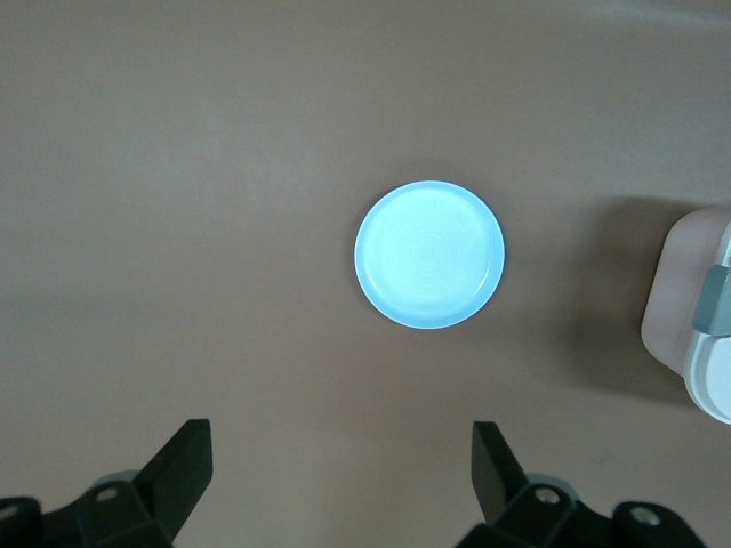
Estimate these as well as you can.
the light blue plate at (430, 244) approach depth from the jaw tips ... 0.407 metres
horizontal and vertical end effector correction for the light blue plate ... Right: 0.087 metres and up: 0.070 metres
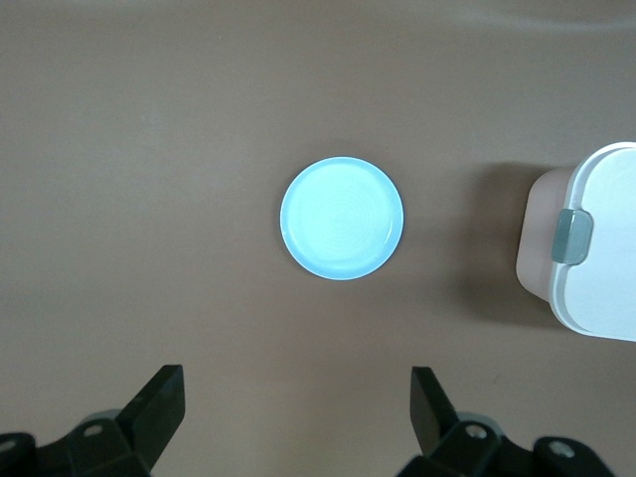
the light blue plate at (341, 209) approach depth from the jaw tips ... 0.437 metres
horizontal and vertical end effector correction for the light blue plate ... Right: 0.041 metres and up: 0.076 metres
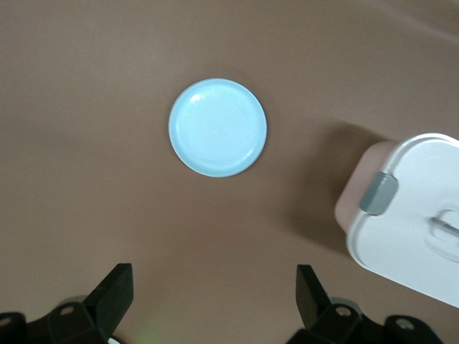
the light blue plate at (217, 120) approach depth from the jaw tips ... 0.392 metres
